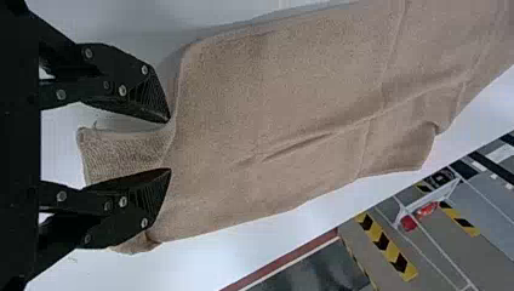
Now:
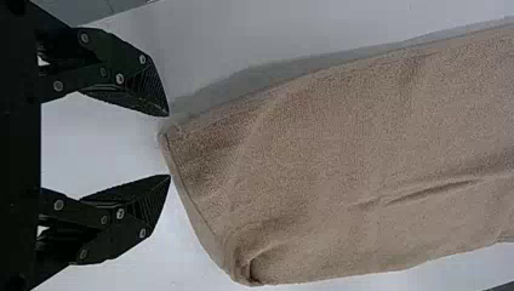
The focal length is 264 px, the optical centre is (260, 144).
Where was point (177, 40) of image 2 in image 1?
out of view
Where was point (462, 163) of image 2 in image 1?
[317, 121]
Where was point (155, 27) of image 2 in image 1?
out of view
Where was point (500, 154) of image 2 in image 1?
[344, 111]
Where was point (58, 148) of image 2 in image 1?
out of view
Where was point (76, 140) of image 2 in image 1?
out of view
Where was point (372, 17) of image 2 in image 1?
out of view
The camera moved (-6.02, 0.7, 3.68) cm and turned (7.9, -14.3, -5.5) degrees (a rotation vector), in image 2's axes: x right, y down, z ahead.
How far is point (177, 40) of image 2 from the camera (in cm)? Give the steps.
Match in image 1: out of view, so can't triangulate
Depth: about 18.9 cm
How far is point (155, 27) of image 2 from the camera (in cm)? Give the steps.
Match in image 1: out of view, so can't triangulate
Depth: about 18.1 cm
